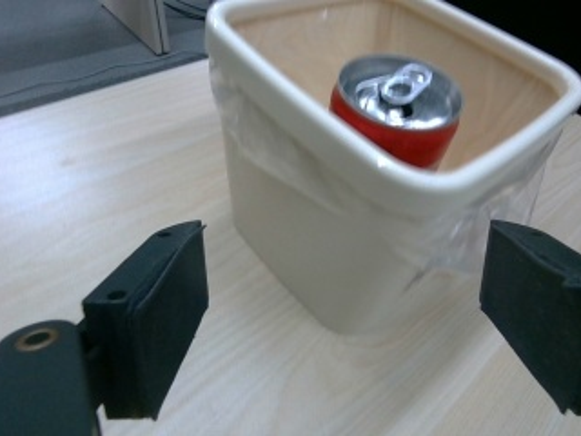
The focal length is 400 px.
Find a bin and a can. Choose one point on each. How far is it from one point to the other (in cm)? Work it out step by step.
Bin: pixel (362, 226), depth ≈ 17.0 cm
Can: pixel (396, 99), depth ≈ 16.2 cm
Offset across the image ≈ 5.4 cm
Depth offset = 17.0 − 16.2 = 0.8 cm
Total distance = √(offset across the image² + depth offset²) = √(5.4² + 0.8²) = 5.5 cm
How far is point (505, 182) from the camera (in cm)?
17.7
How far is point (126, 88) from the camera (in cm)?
39.0
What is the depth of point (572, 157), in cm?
41.7
